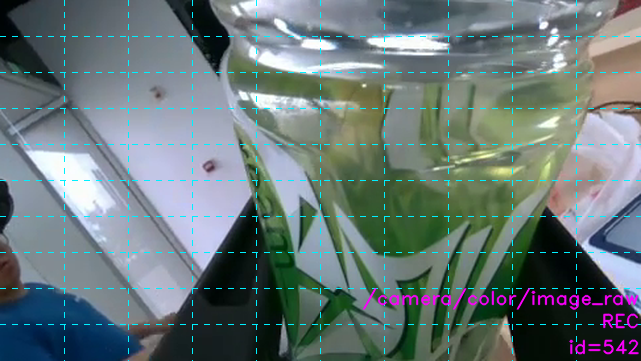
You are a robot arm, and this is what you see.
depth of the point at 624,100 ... 815 millimeters
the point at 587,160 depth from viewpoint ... 638 millimeters
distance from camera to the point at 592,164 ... 637 millimeters
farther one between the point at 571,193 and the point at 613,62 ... the point at 613,62
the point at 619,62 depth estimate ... 779 millimeters
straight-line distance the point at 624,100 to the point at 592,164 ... 289 millimeters
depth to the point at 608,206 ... 483 millimeters
